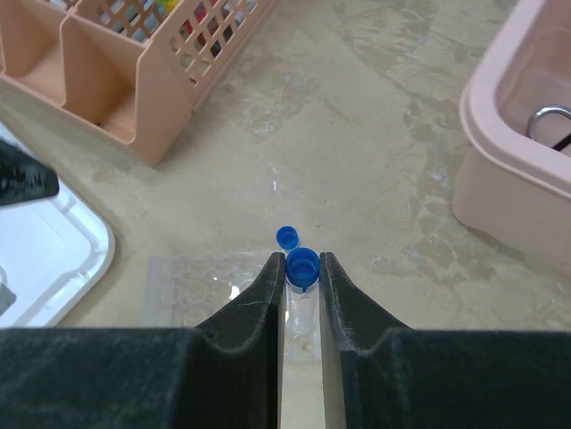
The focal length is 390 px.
Weighing the spot at pixel (141,364) against the spot at pixel (250,252) for camera distance, the nearer is the spot at pixel (141,364).
Checking the spot at pixel (350,330) against the spot at pixel (422,124), the farther from the camera turns out to be the spot at pixel (422,124).
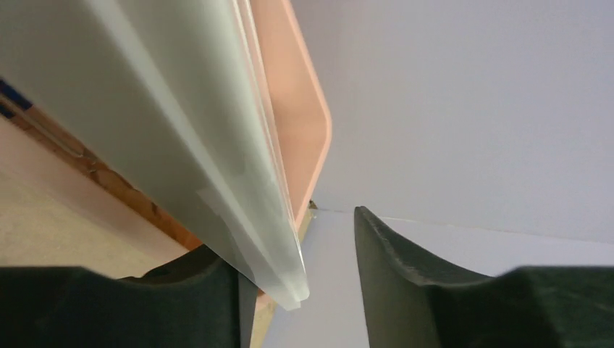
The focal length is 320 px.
Weighing the spot at pixel (565,286) against the spot at pixel (66,238) for camera distance, the nearer is the spot at pixel (565,286).
Checking the spot at pixel (119,220) against the spot at pixel (499,83), the farther from the camera turns out to be the spot at pixel (499,83).
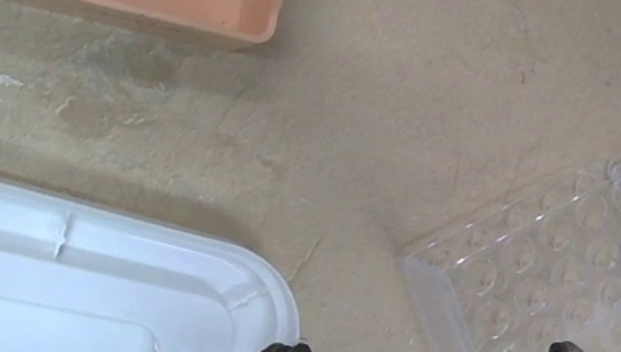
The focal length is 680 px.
Weighing the spot at pixel (276,150) against the spot at pixel (593,204) for camera distance, the nearer is the spot at pixel (276,150).
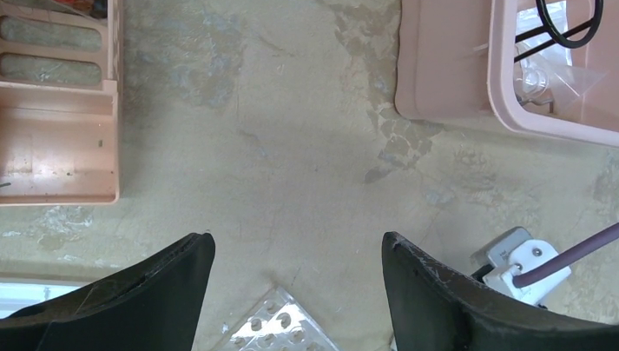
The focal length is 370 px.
Weighing the spot at pixel (257,128) against the spot at pixel (128,52) for camera distance, the nearer is the spot at pixel (128,52).
